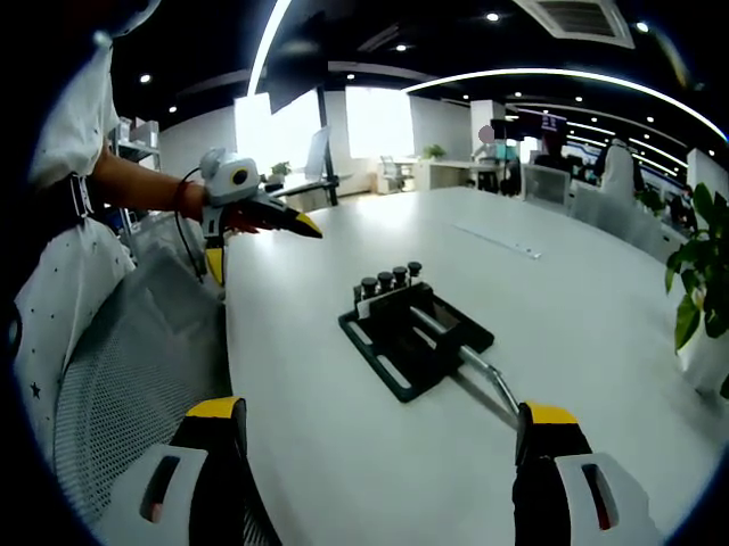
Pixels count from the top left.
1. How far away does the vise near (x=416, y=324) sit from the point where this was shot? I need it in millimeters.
263 mm.
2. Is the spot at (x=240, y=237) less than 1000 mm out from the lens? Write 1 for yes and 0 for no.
1
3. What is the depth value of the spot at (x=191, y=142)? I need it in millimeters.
2903 mm.
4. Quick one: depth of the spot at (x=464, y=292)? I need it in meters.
0.355 m.
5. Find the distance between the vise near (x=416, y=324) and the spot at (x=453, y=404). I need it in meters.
0.097 m.
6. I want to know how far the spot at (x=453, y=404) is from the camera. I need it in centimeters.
20.2 cm.
